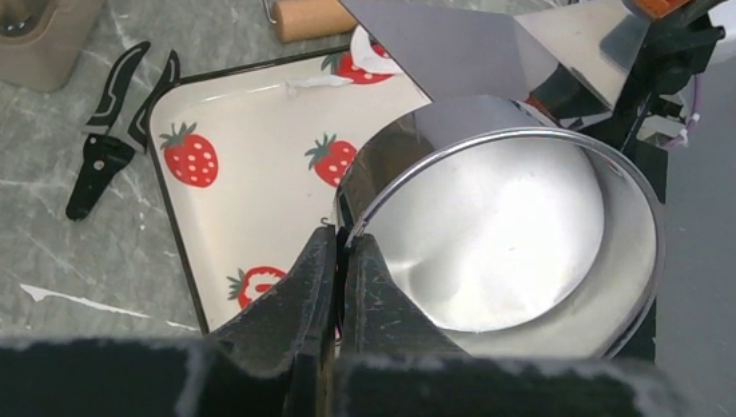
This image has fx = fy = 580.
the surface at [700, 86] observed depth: 26.7 inches
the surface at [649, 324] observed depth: 22.4 inches
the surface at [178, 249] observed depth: 18.7 inches
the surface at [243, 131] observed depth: 20.8 inches
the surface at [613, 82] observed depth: 10.5 inches
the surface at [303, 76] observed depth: 21.9 inches
